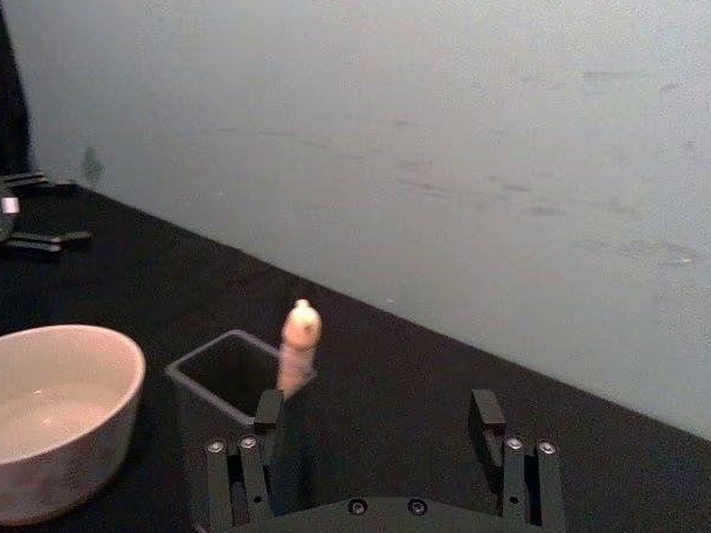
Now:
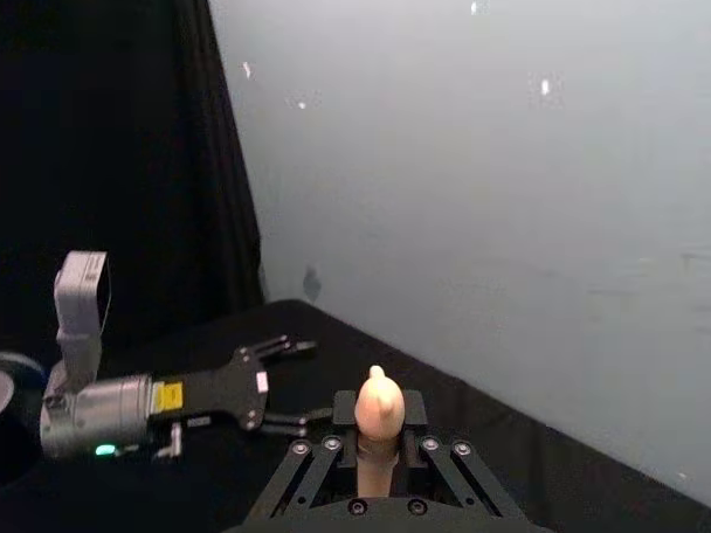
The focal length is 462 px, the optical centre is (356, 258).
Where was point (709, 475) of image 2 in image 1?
[404, 296]
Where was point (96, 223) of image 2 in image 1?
out of view
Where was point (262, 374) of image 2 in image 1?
[11, 199]
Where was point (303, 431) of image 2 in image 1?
[56, 247]
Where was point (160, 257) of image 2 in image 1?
out of view
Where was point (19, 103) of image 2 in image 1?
out of view
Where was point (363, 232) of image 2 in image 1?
[147, 104]
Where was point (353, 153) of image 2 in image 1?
[138, 16]
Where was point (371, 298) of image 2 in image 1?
[154, 176]
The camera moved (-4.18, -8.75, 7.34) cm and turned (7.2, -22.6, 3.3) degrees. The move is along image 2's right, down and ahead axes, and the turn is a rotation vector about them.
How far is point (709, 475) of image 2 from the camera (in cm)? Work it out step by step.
In image 1: (404, 296)
Lens distortion: small
Without the rotation = (404, 296) rotated by (-7.2, 22.6, -3.3) degrees = (615, 356)
Disparity in y = 356 - 475 = -119 px
Pixels from centre = 356 - 258 = 98 px
Depth = (focal length · move down - pixels from centre · move ahead) / disparity = (462 · (-8.75) - 98 · 7.34) / (-119) = (-4042.5 - 719.32) / (-119) = -4761.82 / (-119) = 40.0 cm
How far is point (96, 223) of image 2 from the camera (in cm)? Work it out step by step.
In image 1: out of view, so can't triangulate
Depth by eye ≈ 87.2 cm
